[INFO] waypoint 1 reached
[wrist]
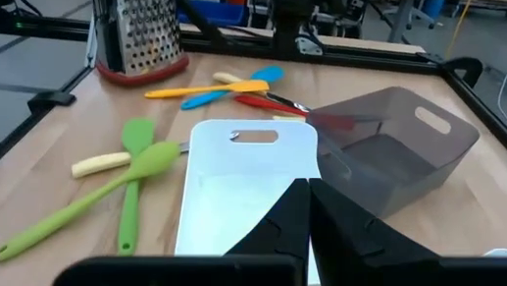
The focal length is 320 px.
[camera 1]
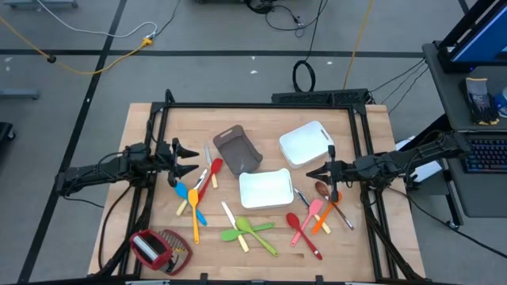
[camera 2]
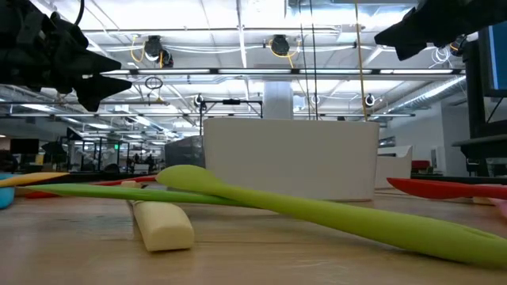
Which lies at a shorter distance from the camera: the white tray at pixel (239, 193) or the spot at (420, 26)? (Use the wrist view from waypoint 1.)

The white tray at pixel (239, 193).

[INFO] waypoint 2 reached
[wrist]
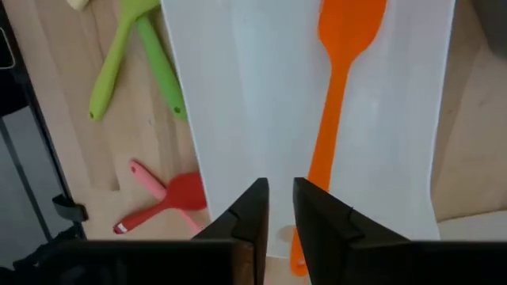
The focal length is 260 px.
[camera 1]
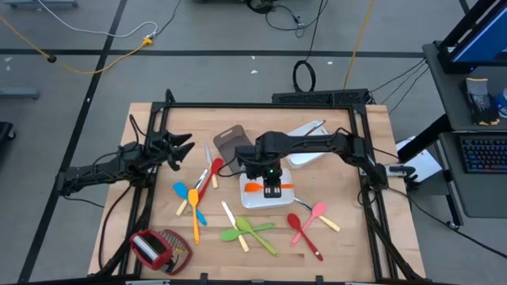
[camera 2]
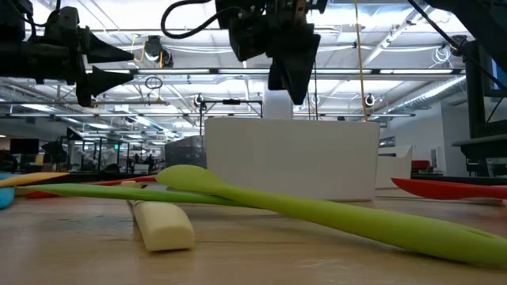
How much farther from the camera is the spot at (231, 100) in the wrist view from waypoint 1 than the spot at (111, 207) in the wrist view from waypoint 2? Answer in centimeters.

21cm.

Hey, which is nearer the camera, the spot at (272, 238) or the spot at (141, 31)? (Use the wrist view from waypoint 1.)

The spot at (272, 238).

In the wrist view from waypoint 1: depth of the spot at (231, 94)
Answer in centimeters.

About 56cm.

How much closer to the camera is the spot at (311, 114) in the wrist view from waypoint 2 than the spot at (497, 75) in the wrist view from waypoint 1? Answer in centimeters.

271cm.

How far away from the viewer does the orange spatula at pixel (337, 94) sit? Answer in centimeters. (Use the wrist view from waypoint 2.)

About 16cm.

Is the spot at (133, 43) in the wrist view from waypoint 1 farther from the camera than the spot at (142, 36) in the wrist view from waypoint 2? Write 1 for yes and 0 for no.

1

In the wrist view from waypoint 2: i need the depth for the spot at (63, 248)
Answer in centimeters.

About 3cm.

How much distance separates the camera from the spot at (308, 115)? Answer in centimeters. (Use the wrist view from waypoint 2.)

About 21cm.

